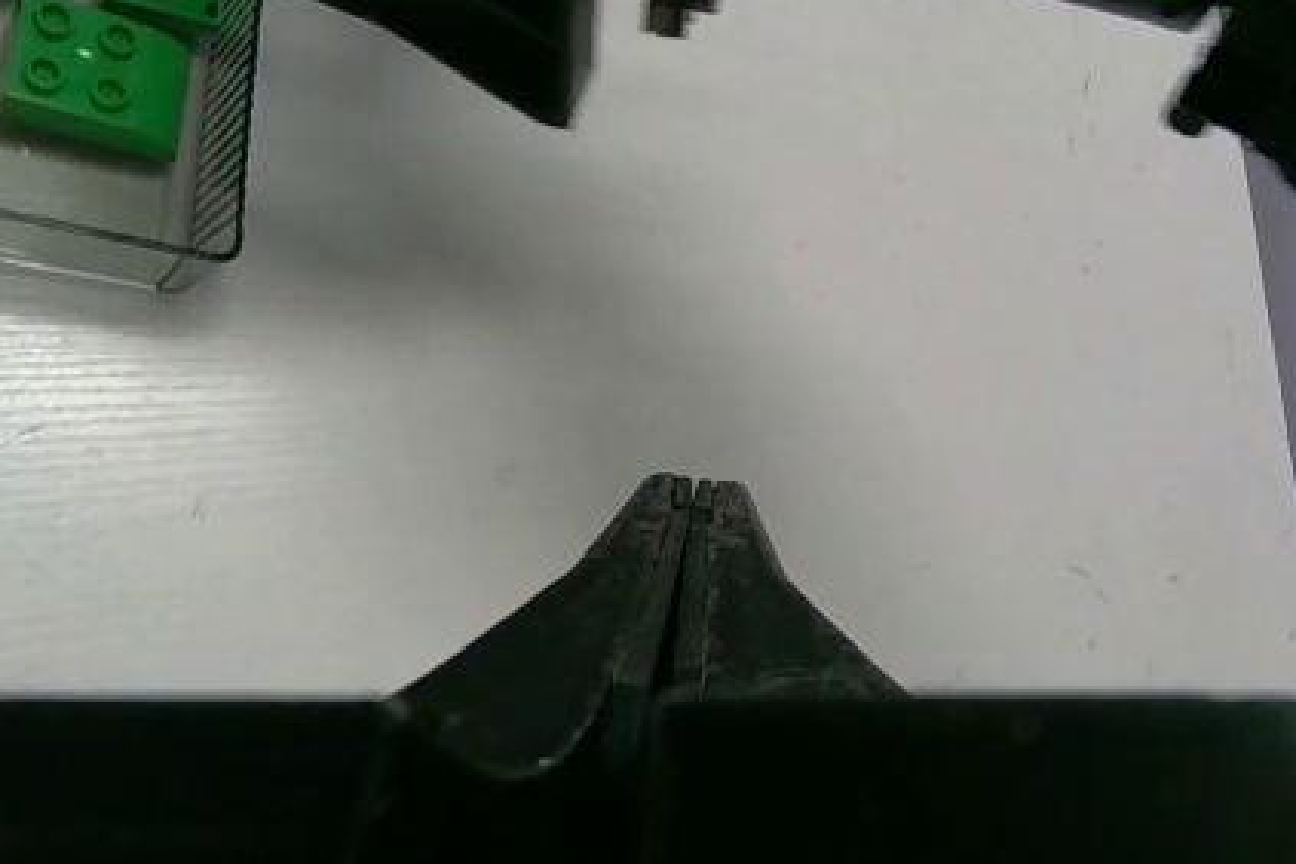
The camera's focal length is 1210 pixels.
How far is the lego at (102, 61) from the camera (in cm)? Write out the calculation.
Actual span ≈ 3.6 cm
Endpoints: (82, 142), (114, 17)
Span in pixels = √((114 − 82)² + (142 − 17)²) = 129 px
Distance from the camera = focal length × actual span / span in pixels = 1210 × 3.6 / 129 = 33.8 cm
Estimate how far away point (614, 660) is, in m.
0.088
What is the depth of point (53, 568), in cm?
32.5
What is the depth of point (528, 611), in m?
0.100
